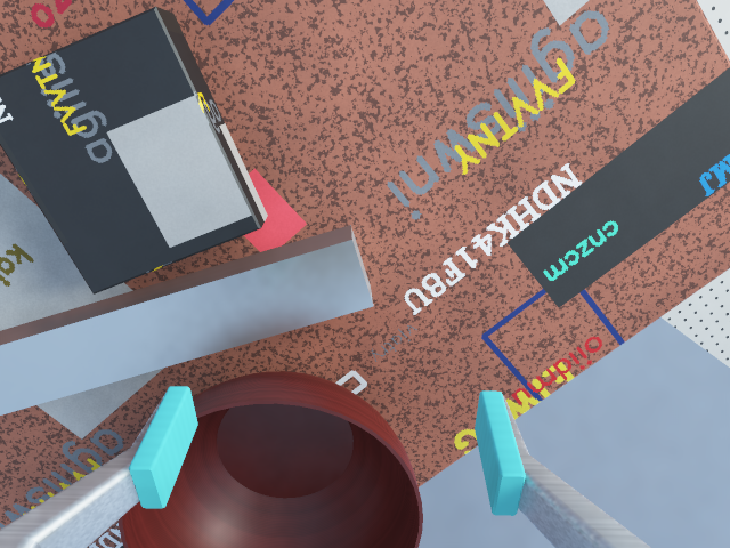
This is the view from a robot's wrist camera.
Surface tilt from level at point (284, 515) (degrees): 41
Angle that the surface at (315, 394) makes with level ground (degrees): 86
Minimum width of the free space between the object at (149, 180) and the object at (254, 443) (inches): 1.8
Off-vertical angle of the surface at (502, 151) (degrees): 90
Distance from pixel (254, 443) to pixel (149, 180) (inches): 4.8
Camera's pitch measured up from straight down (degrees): 21
